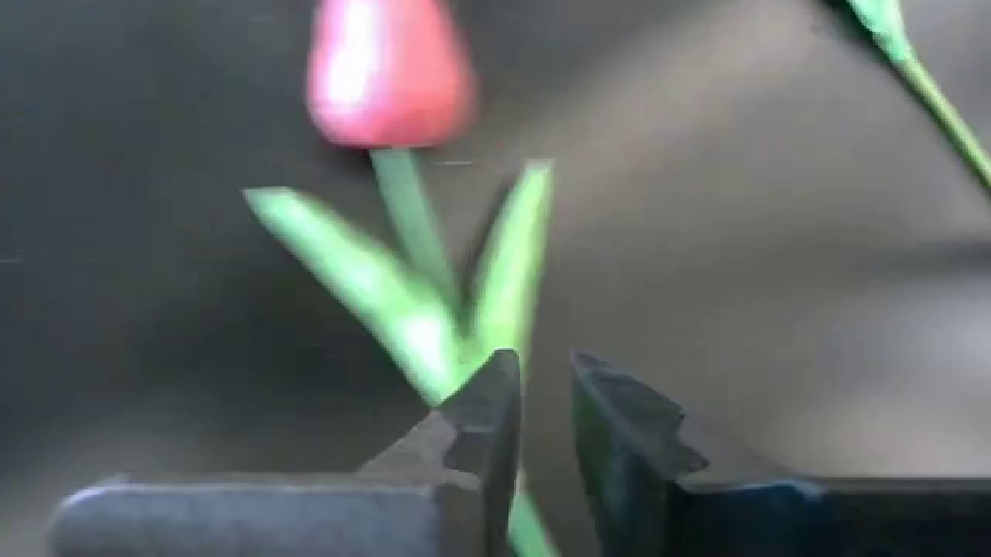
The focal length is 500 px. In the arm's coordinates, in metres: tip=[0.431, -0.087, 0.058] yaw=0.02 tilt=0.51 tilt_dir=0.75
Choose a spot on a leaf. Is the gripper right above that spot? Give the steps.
Leaf: at (394, 302)
Going straight down, the gripper lands at: (464, 339)
Error right in the image ~ -0.023 m
Error up in the image ~ 0.012 m
Image right, in the arm's axes = (cos(yaw), sin(yaw)) = (cos(0.02), sin(0.02)) = (1.000, 0.020)
Image up, in the arm's axes = (-sin(yaw), cos(yaw)) = (-0.020, 1.000)
Move = error right * image right + error up * image up = -0.023 * (1.000, 0.020) + 0.012 * (-0.020, 1.000) = (-0.023, 0.012) m
New position = tip + move = (0.431, -0.087) + (-0.023, 0.012) = (0.408, -0.075) m
Length of the move = sqrt((-0.023)**2 + 0.012**2) = 0.026 m
Lined up (within 0.02 m)? 0.026 >= 0.02, so no
